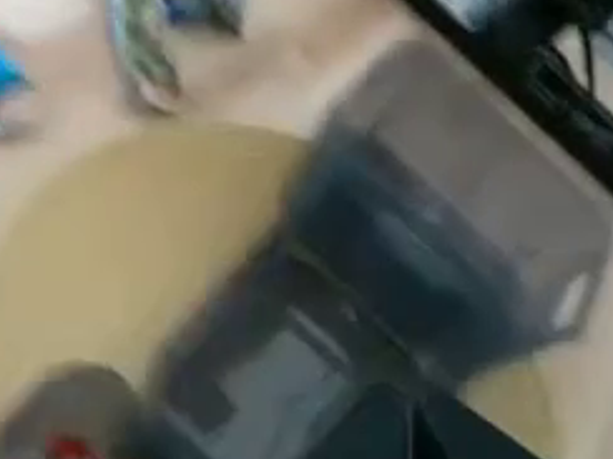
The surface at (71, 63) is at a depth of 49.5 cm.
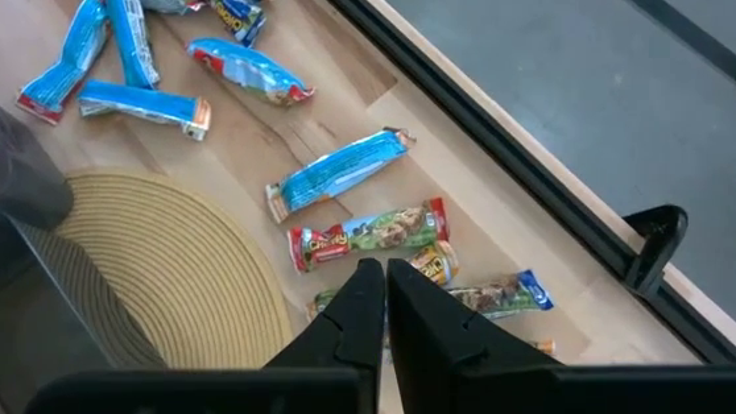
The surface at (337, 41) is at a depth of 41.7 cm.
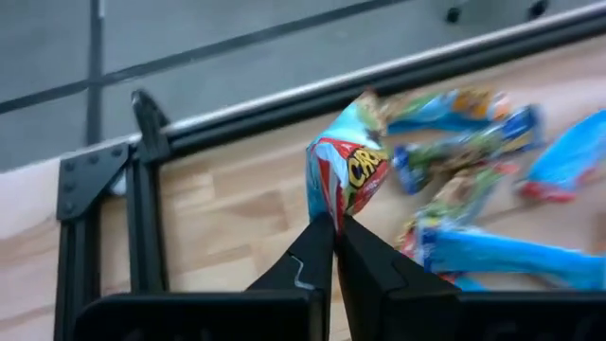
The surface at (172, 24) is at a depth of 165.1 cm.
